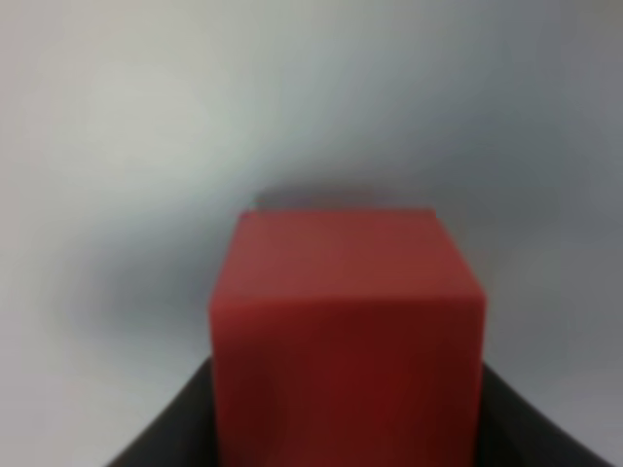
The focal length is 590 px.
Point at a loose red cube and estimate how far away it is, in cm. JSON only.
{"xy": [346, 332], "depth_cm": 9.5}
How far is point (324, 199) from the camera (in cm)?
12.5
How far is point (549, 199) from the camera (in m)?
0.126
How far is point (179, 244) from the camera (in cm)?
12.7
